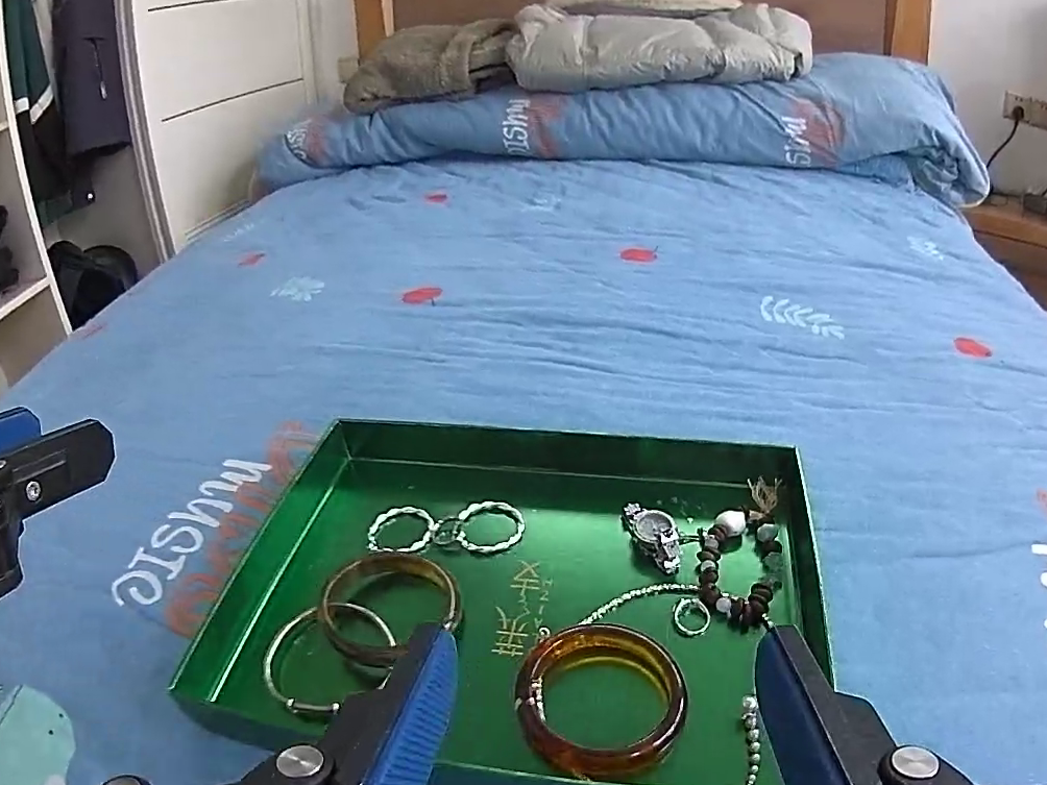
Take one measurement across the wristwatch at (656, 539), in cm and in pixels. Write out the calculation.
Real span ≈ 4.5 cm
Edges: (638, 504), (674, 575)
Apparent span = sqrt((674 - 638)^2 + (575 - 504)^2) = 80 px
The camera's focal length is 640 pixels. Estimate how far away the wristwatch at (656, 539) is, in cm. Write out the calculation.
Distance from the camera = focal length * real span / apparent span = 640 * 4.5 / 80 = 36.0 cm
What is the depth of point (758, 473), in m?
0.39
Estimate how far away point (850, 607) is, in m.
0.32
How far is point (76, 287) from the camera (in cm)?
111.1
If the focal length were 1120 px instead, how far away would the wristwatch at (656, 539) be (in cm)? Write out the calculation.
Distance from the camera = focal length * real span / apparent span = 1120 * 4.5 / 80 = 63.0 cm
